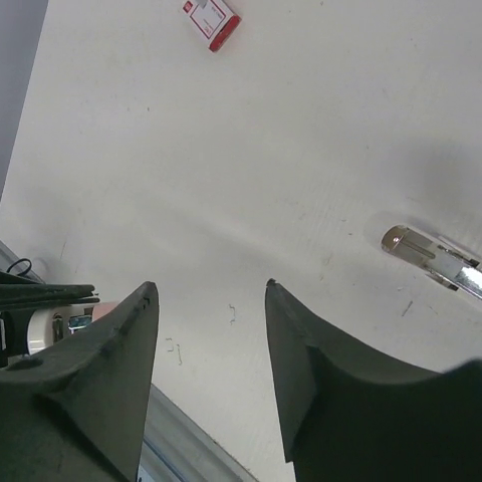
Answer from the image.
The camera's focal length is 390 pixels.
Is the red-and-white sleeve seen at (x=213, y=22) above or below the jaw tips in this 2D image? Above.
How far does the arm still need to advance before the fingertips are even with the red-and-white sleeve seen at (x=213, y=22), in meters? Approx. 0.320m.
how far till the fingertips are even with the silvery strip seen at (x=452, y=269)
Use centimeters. Approx. 6.4cm.
